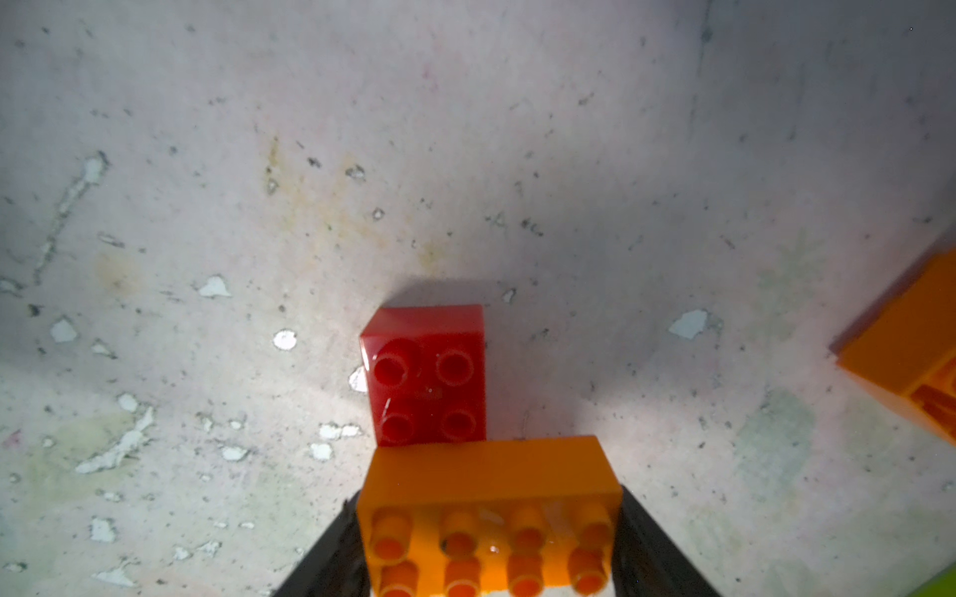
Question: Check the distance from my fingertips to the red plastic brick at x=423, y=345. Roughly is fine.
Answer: 46 mm.

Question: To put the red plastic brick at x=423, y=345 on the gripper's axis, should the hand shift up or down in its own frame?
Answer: For pointing at the red plastic brick at x=423, y=345, the required vertical shift in the gripper's frame is up.

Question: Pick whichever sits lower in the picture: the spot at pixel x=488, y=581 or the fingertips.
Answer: The spot at pixel x=488, y=581 is lower in the picture.

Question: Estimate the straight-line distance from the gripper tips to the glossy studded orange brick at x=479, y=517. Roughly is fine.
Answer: The glossy studded orange brick at x=479, y=517 is 18 mm away.

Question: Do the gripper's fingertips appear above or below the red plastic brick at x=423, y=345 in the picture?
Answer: The gripper's fingertips appear below the red plastic brick at x=423, y=345 in the picture.

